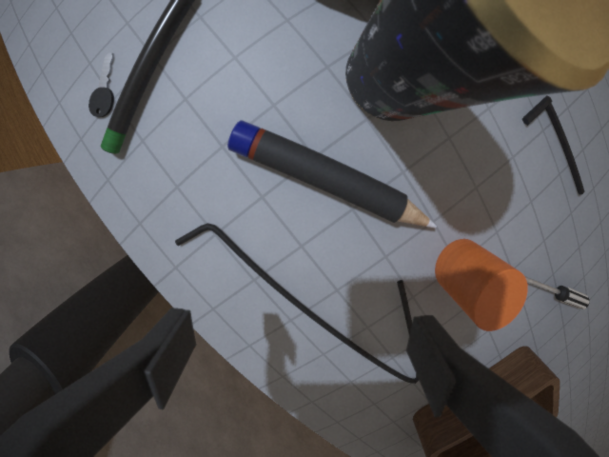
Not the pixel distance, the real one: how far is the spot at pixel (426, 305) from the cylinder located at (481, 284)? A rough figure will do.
~67 millimetres

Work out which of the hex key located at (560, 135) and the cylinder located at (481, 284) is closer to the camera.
the cylinder

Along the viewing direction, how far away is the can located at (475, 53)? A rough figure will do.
~47 millimetres

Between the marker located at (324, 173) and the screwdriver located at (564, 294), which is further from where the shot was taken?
the screwdriver

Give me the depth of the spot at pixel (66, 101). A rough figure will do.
~155 millimetres

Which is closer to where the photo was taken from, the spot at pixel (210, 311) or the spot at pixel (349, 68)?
the spot at pixel (349, 68)

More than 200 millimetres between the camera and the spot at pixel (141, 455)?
yep

